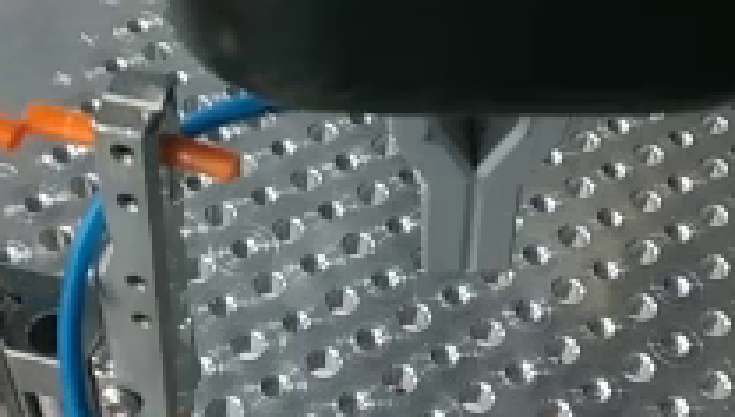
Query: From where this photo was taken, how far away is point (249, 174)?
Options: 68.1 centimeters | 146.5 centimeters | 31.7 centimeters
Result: 31.7 centimeters
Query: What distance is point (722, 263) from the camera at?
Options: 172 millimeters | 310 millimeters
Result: 310 millimeters
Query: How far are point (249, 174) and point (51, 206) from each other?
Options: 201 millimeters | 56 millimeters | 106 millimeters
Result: 56 millimeters
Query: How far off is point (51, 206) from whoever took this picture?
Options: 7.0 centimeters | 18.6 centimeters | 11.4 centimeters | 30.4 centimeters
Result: 30.4 centimeters
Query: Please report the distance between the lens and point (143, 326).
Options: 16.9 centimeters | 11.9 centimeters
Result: 11.9 centimeters
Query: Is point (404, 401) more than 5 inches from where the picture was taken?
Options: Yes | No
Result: Yes
